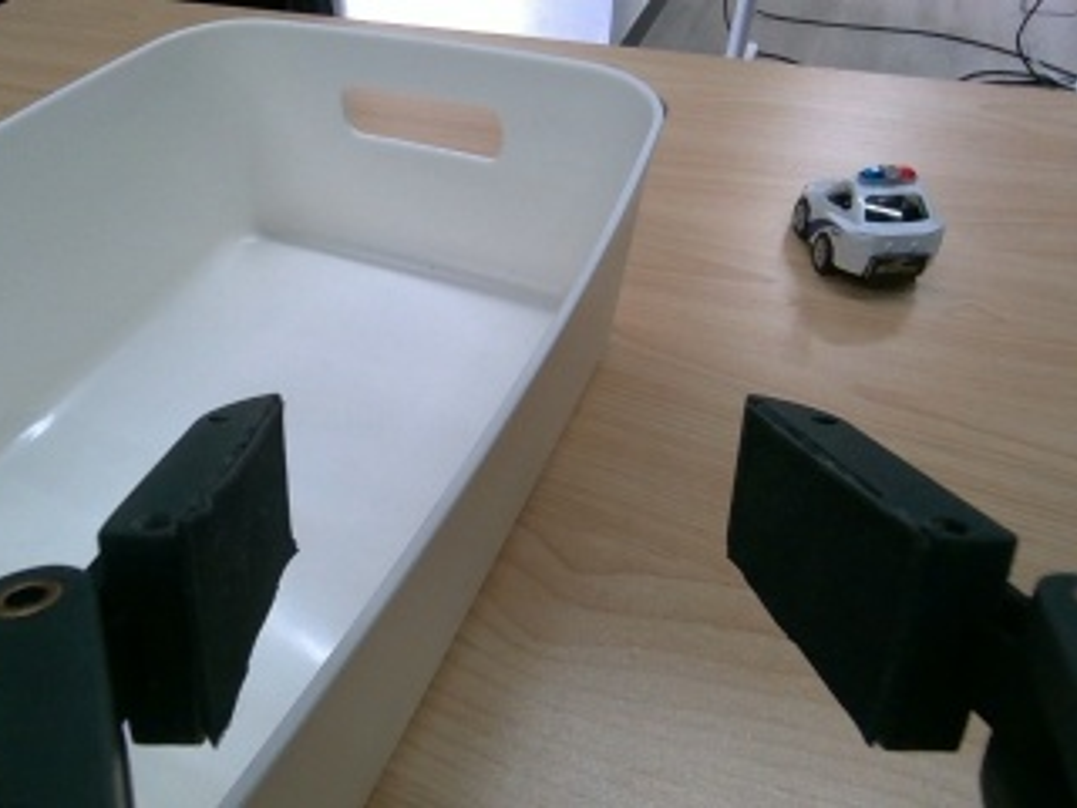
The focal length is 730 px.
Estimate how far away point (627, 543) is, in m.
0.226
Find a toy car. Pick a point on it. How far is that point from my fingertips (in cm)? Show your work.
Where the fingertips would meet: at (504, 446), depth ≈ 11.2 cm
Toy car: at (866, 227), depth ≈ 28.0 cm
Ahead = object depth − fingertip depth = 28.0 − 11.2 = 16.8 cm
Right of the fingertips ≈ 15.3 cm
Down from the fingertips ≈ -7.4 cm
Distance = √(ahead² + right² + down²) = √(16.8² + 15.3² + (-7.4)²) = 23.9 cm
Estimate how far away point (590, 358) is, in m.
0.246
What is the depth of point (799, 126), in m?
0.387
